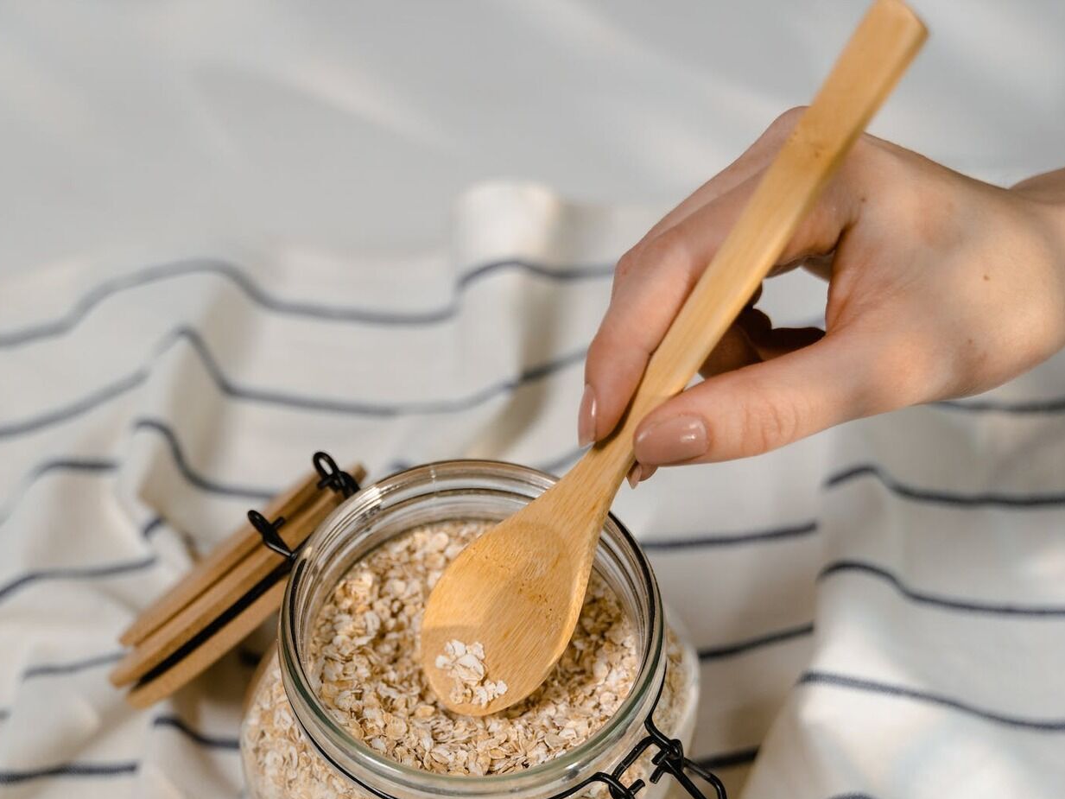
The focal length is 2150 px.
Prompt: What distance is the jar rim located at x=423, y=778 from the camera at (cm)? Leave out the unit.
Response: 48.7

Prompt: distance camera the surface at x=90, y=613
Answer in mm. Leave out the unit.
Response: 674

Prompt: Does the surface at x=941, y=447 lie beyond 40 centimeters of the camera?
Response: Yes.

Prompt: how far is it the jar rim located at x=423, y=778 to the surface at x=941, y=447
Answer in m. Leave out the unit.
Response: 0.267

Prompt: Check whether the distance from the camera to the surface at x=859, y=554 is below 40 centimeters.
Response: No.

